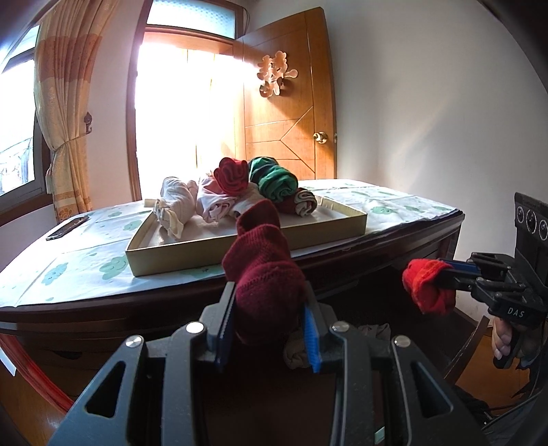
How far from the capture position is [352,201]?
0.475 metres

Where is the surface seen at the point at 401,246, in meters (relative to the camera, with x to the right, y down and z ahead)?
(0.211, 0.016, 0.285)

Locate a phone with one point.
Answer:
(67, 228)

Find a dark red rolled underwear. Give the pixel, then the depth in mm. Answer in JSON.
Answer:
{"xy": [264, 261], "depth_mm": 111}

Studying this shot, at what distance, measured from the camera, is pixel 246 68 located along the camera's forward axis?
1.126 m

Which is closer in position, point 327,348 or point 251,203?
point 327,348

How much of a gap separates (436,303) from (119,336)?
14.86 inches

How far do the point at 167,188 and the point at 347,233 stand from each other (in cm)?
30.4

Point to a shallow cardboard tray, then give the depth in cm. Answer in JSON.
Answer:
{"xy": [194, 250], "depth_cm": 20.1}

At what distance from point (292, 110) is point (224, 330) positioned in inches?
49.36

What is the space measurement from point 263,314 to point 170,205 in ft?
0.847

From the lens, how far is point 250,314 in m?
0.096

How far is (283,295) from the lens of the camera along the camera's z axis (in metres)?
0.097

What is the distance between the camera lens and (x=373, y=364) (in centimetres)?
6.1

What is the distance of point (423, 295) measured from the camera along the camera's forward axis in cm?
20.9

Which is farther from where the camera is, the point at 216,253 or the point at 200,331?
the point at 216,253

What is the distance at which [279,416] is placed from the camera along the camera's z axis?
0.549 ft

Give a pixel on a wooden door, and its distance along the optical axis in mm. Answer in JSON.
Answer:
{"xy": [288, 103], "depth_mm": 1052}

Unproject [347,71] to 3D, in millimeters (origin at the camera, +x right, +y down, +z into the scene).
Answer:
(437, -911, 828)

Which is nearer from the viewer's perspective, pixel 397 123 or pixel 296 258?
pixel 296 258

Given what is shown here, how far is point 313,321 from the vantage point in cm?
7.9
